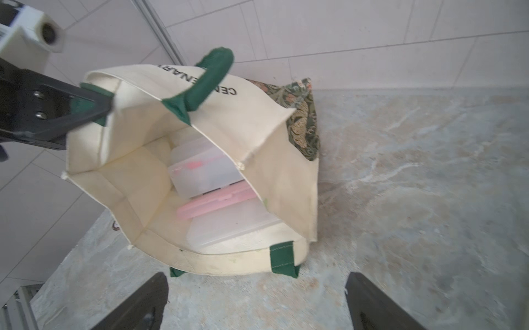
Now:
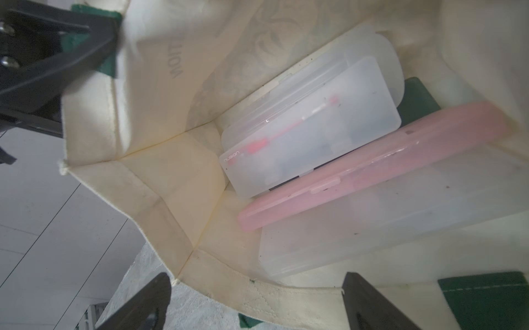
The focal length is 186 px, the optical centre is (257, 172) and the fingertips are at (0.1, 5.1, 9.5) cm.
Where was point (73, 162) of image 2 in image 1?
[71, 172]
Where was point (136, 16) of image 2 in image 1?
[122, 96]
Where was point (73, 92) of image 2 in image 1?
[75, 131]
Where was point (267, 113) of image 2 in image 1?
[205, 144]
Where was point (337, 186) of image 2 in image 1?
[231, 198]
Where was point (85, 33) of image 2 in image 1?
[90, 101]
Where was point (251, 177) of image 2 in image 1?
[190, 184]
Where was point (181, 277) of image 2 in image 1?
[135, 244]
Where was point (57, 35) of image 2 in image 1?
[67, 97]
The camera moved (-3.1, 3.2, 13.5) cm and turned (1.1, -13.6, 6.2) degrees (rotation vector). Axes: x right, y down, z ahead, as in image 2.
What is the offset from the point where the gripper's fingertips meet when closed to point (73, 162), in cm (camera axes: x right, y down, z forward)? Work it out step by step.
In image 1: (71, 172)
Lens distortion: small
Without the rotation = (71, 172) rotated by (-1.1, 13.6, -6.2) degrees = (144, 190)
Disparity in x = 144 - 73 = 71 px
Pixels from centre = 144 - 257 = -113 px
Depth = (focal length * move right - pixels from centre * move ahead) / disparity = (186 * (-3.1) - (-113) * 13.5) / 71 = (-576.6 - (-1525.5)) / 71 = 948.9 / 71 = 13.4 cm
Right of the camera = (x - centre x) * depth / focal length = (73 - 257) * 13.4 / 186 = -13.3 cm
Down from the camera = (y - centre y) * depth / focal length = (162 - 172) * 13.4 / 186 = -0.7 cm
From the fingertips = (right, down, depth) - fingertips = (-13.3, -0.7, 13.4) - (0.1, 5.1, 9.5) = (-13.4, -5.8, 3.9) cm
Would closing now pinch that exact spot? no
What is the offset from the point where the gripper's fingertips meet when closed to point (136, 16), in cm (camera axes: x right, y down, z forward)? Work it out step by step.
In image 1: (122, 96)
Lens distortion: small
Without the rotation = (122, 96) rotated by (-1.1, 13.6, -6.2) degrees = (175, 120)
Disparity in y = 120 - 16 = 104 px
Pixels from centre = 120 - 172 = -52 px
Depth = (focal length * move down - pixels from centre * move ahead) / disparity = (186 * 3.2 - (-52) * 13.5) / 104 = (595.2 - (-702)) / 104 = 1297.2 / 104 = 12.5 cm
Right of the camera ≈ -8.1 cm
Down from the camera ≈ -9.9 cm
From the fingertips = (right, down, depth) - fingertips = (-8.1, -9.9, 12.5) - (0.1, 5.1, 9.5) = (-8.2, -15.0, 3.0) cm
Would closing now pinch that exact spot? no
